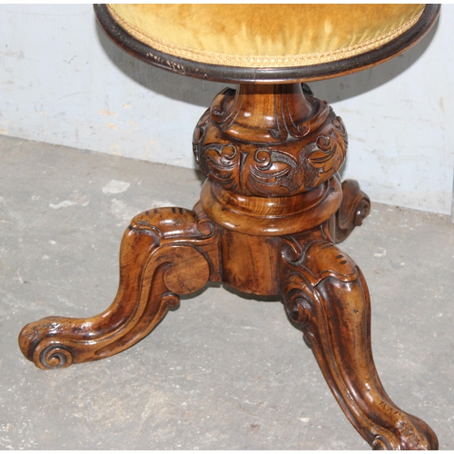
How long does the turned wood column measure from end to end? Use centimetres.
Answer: 21 cm
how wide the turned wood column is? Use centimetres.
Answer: 15 cm
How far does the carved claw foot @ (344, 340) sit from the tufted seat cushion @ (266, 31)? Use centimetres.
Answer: 38 cm
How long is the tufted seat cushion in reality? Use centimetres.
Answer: 25 cm
